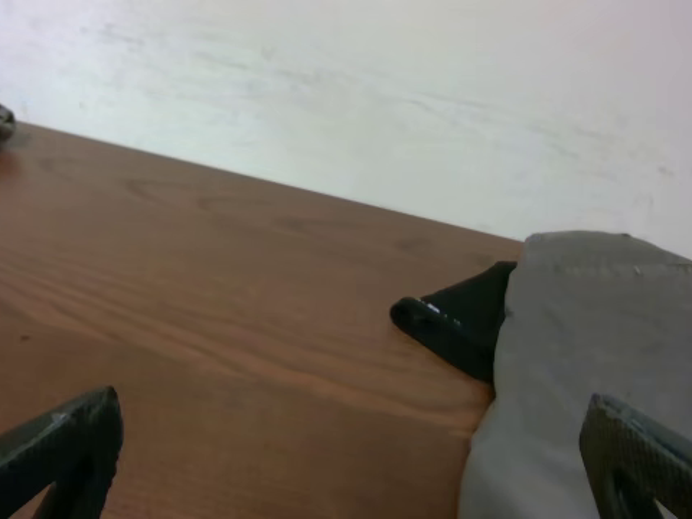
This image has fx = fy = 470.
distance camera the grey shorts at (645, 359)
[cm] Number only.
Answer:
34.0
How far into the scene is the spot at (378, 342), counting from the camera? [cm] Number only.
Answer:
38.6
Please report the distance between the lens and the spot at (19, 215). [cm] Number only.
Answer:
45.6
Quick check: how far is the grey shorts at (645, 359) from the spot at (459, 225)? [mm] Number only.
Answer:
309
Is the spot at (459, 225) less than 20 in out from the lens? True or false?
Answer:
False
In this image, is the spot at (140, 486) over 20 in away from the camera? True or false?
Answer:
False
